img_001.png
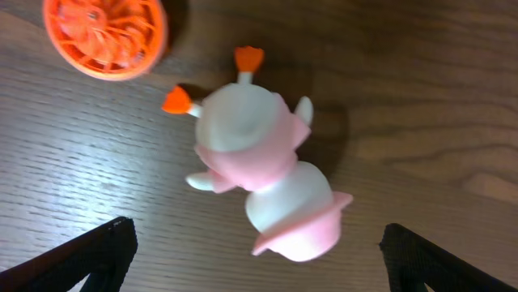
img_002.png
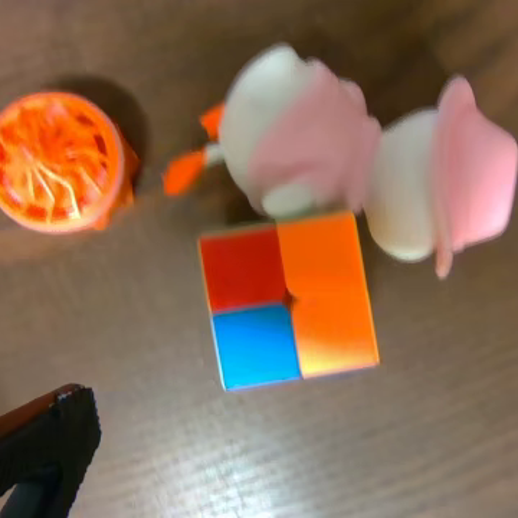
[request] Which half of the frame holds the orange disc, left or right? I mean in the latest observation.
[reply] left
